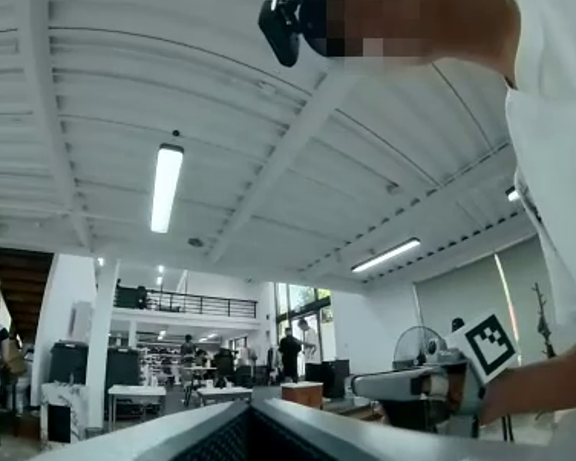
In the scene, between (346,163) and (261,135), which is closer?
(261,135)

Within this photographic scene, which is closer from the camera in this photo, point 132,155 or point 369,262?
point 132,155

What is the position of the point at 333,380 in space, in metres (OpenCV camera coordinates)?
(1.069, 3.047, 4.188)

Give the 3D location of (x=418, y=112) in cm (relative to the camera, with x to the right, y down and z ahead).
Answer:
(112.1, -103.4, 190.0)

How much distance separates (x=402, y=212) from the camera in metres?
3.131

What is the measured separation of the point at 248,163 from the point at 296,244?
175.7 cm

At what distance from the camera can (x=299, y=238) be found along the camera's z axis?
3528 millimetres

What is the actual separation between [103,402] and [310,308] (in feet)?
13.801

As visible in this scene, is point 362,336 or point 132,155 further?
point 362,336

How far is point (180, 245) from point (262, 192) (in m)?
1.859

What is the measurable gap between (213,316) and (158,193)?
3361 millimetres

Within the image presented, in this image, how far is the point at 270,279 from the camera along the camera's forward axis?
13.666ft

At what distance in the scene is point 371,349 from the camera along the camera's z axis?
453.9cm

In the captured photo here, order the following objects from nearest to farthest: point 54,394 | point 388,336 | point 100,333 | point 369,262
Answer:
point 54,394 → point 100,333 → point 369,262 → point 388,336

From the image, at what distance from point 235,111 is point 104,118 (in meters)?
1.056

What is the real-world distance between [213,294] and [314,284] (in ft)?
7.169

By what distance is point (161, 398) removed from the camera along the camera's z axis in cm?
211.3

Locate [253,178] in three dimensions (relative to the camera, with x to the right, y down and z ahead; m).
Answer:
(-0.343, -0.544, 2.419)

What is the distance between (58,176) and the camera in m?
1.570

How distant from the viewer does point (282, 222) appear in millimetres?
3157

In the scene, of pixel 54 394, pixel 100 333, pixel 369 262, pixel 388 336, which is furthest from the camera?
pixel 388 336

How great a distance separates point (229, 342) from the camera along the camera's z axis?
15.087 ft

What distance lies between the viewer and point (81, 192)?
2036 millimetres
